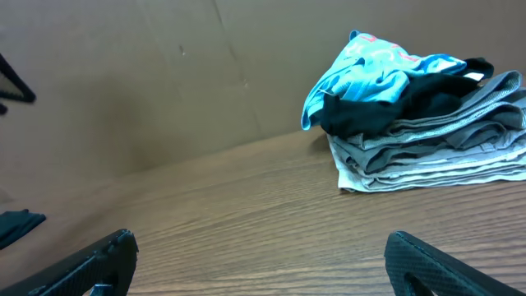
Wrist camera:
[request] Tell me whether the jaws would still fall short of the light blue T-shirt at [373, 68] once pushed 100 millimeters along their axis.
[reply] yes
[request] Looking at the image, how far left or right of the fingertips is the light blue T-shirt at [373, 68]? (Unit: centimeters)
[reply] 15.1 centimeters to the right
